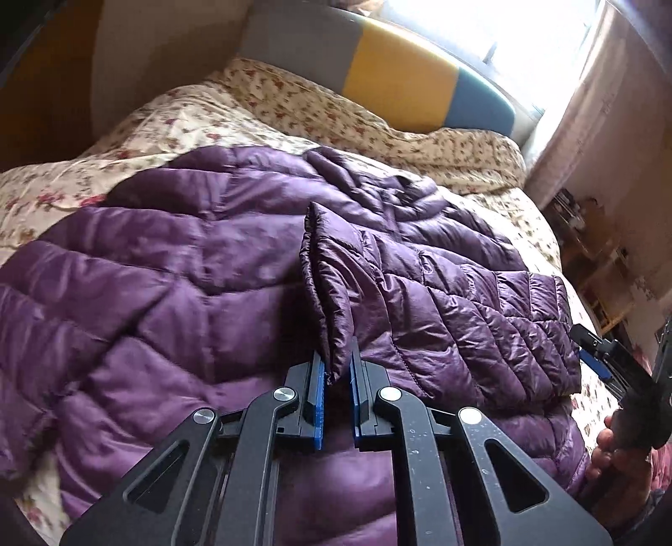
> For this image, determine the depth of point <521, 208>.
Maybe 79.5 centimetres.
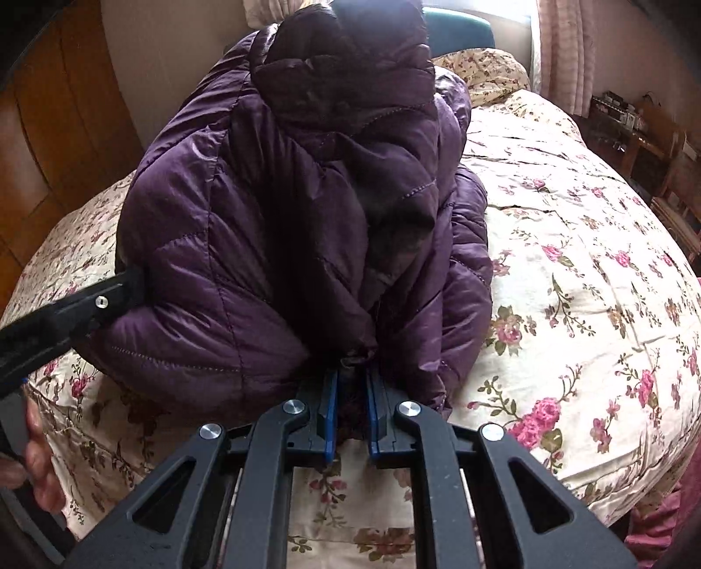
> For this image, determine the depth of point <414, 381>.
Maybe 9.5 centimetres.
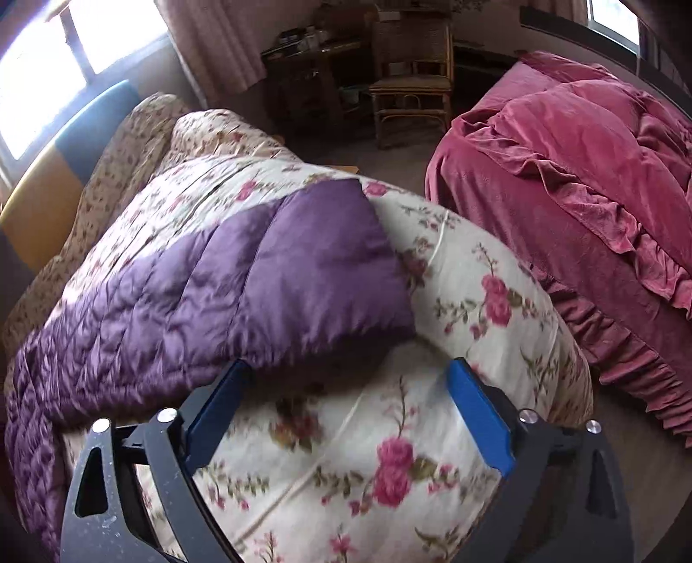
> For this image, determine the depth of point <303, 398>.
Maybe 12.5 centimetres.
